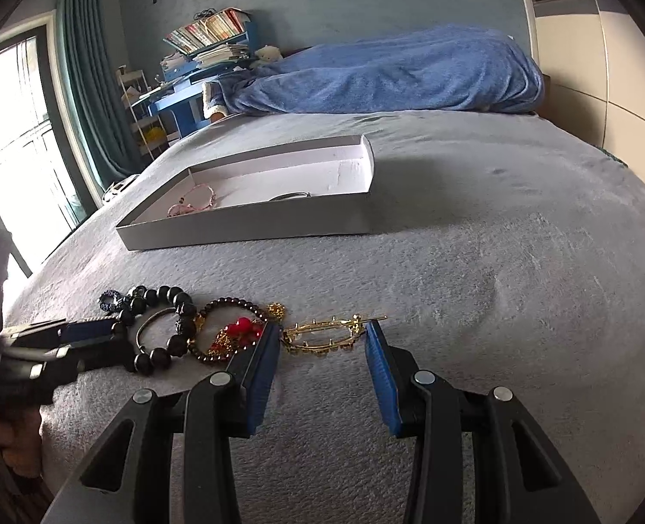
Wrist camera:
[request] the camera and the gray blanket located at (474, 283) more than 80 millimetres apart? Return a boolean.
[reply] True
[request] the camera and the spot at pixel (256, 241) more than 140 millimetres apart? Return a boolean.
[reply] True
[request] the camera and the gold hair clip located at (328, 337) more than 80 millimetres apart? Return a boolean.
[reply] True
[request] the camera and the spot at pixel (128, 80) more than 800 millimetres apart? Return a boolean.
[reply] True
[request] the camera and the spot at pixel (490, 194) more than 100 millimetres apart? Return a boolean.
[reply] True
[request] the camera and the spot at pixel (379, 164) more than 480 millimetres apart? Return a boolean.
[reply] False
